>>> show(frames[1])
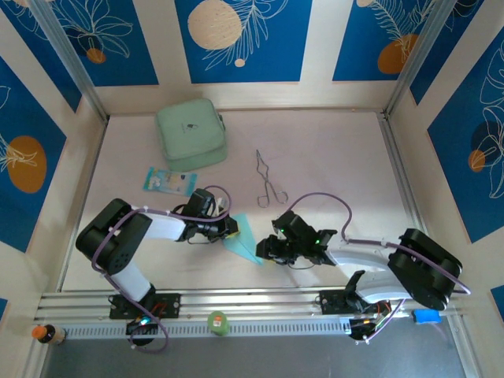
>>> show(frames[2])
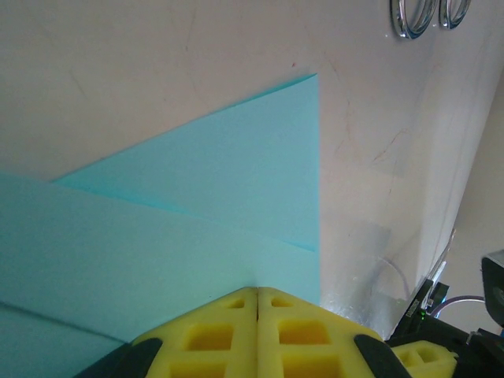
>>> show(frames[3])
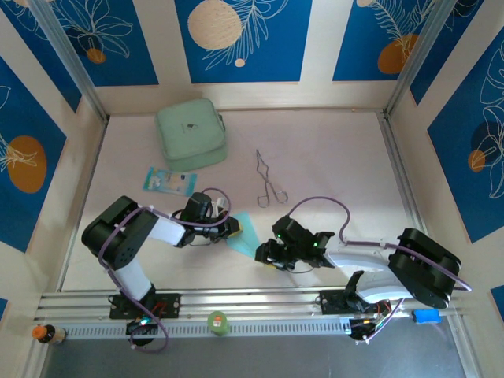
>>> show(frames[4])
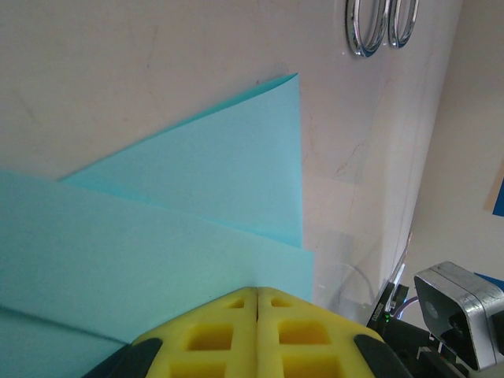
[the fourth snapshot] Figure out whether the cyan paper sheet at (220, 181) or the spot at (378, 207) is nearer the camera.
Should be the cyan paper sheet at (220, 181).

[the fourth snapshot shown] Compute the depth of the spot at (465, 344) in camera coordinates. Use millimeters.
Close to 162mm.

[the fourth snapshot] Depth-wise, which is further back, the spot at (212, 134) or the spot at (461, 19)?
The spot at (461, 19) is deeper.

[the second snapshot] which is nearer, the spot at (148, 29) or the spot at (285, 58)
Looks like the spot at (148, 29).

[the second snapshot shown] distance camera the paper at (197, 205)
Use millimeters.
Estimated at 68mm.

